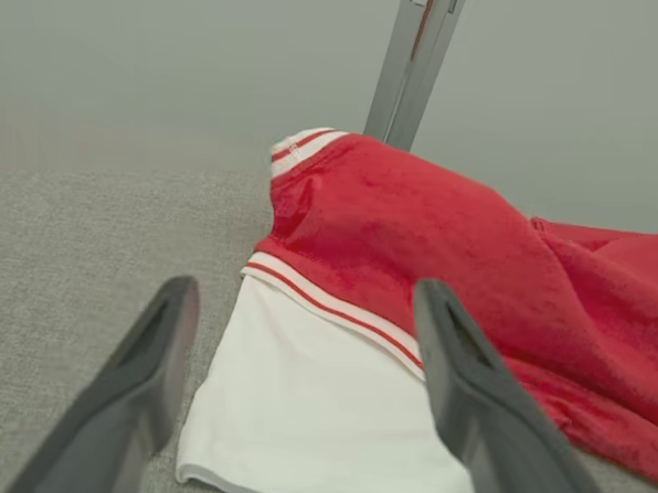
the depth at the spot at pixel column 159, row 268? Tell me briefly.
Looks like 27.5 cm.

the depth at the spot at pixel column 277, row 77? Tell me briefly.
Looks like 72.8 cm.

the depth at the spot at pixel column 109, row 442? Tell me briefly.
Looks like 6.9 cm.

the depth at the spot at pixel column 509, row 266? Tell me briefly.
Looks like 24.2 cm.

